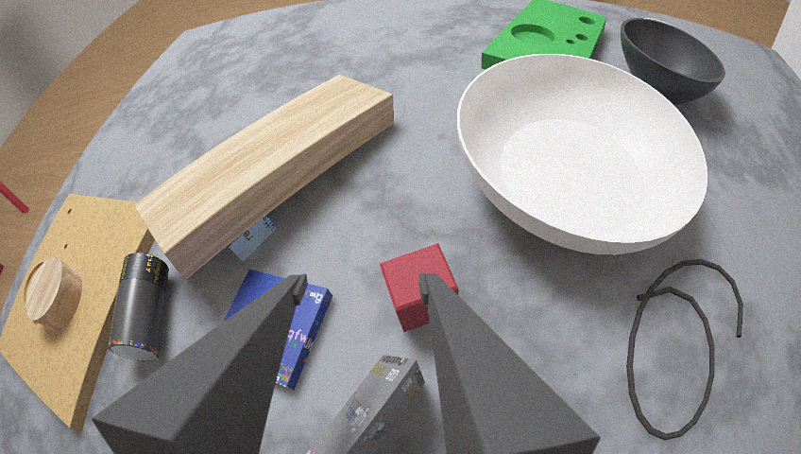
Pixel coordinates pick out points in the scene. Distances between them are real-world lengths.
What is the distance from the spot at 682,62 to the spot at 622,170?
18 cm
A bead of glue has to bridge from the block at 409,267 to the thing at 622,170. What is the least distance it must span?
4 cm
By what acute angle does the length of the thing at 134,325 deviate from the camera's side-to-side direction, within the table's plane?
80 degrees
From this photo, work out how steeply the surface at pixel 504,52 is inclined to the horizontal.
1 degree
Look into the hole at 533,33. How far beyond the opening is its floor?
1 cm
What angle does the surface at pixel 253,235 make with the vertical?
0 degrees
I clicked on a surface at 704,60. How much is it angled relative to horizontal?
71 degrees
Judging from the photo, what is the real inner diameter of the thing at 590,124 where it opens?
15 cm
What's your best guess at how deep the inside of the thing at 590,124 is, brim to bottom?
4 cm
